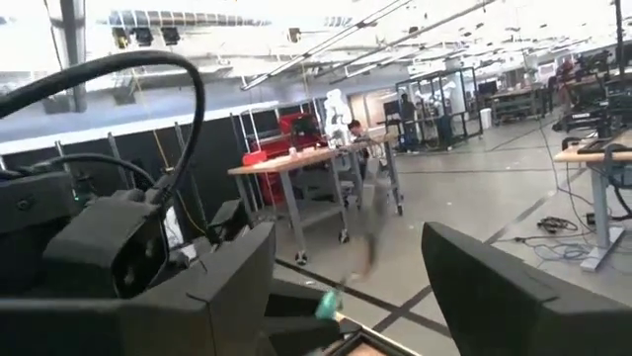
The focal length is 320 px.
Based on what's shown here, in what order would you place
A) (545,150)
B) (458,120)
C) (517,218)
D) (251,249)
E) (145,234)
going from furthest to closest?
(458,120)
(545,150)
(517,218)
(145,234)
(251,249)

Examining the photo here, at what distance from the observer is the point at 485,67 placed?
16.652 ft

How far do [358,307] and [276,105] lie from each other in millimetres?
3845

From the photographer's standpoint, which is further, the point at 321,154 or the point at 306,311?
the point at 321,154

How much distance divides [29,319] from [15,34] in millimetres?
4036

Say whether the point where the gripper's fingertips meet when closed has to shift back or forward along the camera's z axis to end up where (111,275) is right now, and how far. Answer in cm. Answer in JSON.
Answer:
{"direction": "forward", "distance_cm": 3.6}

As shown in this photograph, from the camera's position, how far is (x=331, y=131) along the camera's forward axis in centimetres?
338.0

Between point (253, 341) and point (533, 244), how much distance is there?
9.633 ft

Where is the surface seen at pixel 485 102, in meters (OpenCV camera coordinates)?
(2.744, -1.268, 5.186)

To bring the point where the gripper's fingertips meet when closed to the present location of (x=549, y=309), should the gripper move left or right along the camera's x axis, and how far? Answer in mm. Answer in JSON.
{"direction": "right", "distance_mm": 30}

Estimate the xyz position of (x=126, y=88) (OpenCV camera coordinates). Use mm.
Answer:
(-2557, -1228, 4253)

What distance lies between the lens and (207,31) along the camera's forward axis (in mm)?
3987

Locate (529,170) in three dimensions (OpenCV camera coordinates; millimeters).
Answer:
(2848, -127, 4248)

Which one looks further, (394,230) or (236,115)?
(236,115)

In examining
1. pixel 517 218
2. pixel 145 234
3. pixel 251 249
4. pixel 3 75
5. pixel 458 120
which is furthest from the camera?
pixel 458 120

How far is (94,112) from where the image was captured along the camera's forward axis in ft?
13.069

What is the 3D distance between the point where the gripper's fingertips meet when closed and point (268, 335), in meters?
0.082

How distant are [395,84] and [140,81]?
3.855 metres

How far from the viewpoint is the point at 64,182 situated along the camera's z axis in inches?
7.31

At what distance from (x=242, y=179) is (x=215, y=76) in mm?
1762

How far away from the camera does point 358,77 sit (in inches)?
209.24

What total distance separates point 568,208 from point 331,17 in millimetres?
3646

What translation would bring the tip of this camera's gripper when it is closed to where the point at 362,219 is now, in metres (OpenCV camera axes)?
(0.551, 0.461, 3.837)

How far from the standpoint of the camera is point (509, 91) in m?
5.060

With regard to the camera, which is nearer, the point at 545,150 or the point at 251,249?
the point at 251,249

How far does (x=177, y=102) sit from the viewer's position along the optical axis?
4551mm

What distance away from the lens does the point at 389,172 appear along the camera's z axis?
151.83 inches
